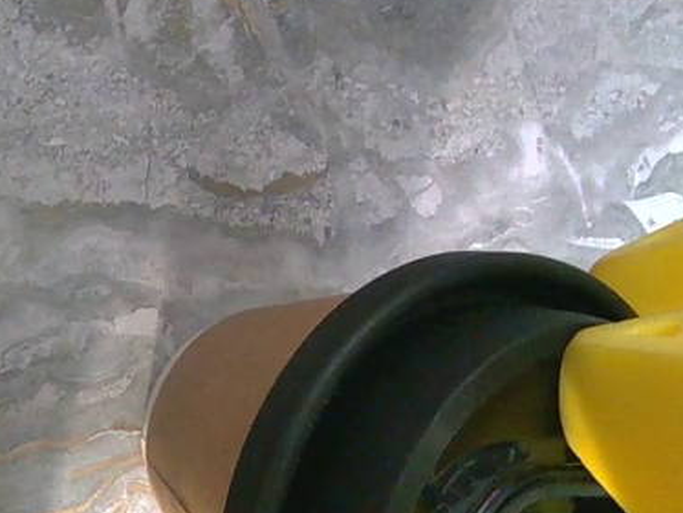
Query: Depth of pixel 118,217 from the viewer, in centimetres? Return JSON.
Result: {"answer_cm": 17.0}
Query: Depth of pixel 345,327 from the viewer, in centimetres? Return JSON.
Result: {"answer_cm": 9.6}
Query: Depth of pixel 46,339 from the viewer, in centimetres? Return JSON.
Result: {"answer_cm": 16.0}
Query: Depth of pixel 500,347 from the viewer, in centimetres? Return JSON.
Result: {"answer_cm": 9.5}
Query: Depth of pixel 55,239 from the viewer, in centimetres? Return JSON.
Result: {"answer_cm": 16.2}
